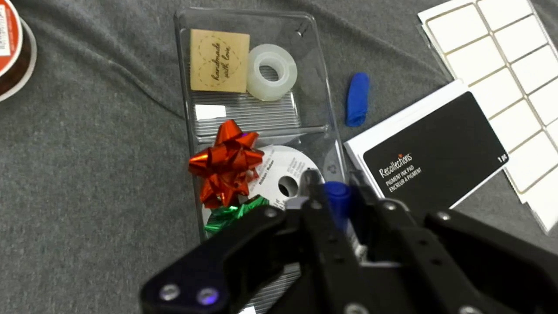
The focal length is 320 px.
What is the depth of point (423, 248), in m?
0.094
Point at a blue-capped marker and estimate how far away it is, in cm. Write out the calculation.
Pixel: (339, 205)
Edge pixels: (334, 181), (347, 221)
Apparent span = sqrt((347 - 334)^2 + (221 - 181)^2) = 42 px
Real span ≈ 2.1 cm
Depth = focal length * real span / apparent span = 320 * 2.1 / 42 = 16.0 cm
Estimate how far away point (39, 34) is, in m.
0.270
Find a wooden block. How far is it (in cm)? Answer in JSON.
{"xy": [220, 61], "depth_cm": 28.3}
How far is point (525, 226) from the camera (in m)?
0.398
